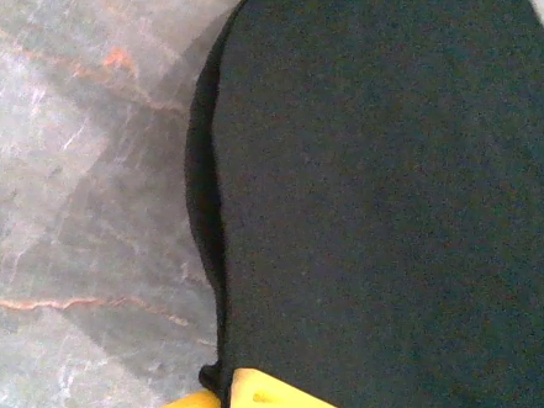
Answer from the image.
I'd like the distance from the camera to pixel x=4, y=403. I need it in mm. 223 millimetres.
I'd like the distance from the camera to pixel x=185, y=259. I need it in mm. 278 millimetres.
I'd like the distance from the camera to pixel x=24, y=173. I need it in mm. 233 millimetres.
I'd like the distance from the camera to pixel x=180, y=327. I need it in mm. 275 millimetres.
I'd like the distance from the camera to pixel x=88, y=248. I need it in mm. 248 millimetres.
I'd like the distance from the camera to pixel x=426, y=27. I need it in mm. 370 millimetres.
